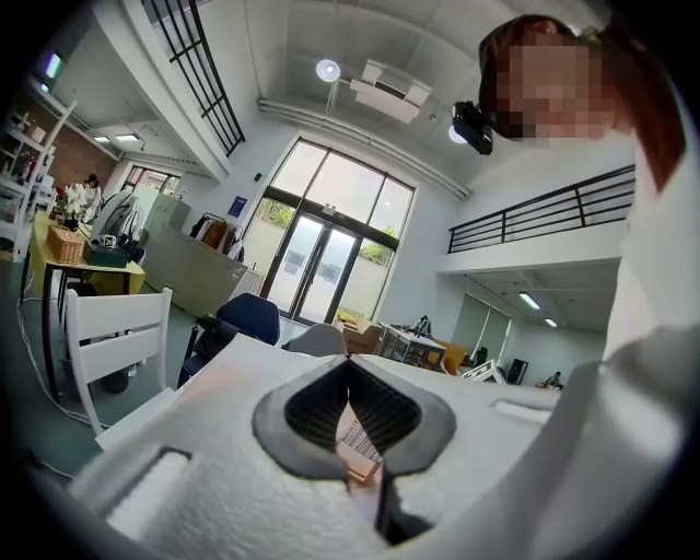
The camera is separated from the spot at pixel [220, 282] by 6.9 ft.
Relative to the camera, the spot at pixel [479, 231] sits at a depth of 10.9 ft.
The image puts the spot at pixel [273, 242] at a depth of 11.7 ft.
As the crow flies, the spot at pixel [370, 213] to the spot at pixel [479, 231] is 9.1 ft.
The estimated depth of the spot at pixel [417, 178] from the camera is 13.3 ft.
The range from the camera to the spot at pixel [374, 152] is 12.4 ft.
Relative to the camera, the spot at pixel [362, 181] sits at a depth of 13.4 ft.
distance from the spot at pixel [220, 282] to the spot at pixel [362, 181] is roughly 13.1 ft
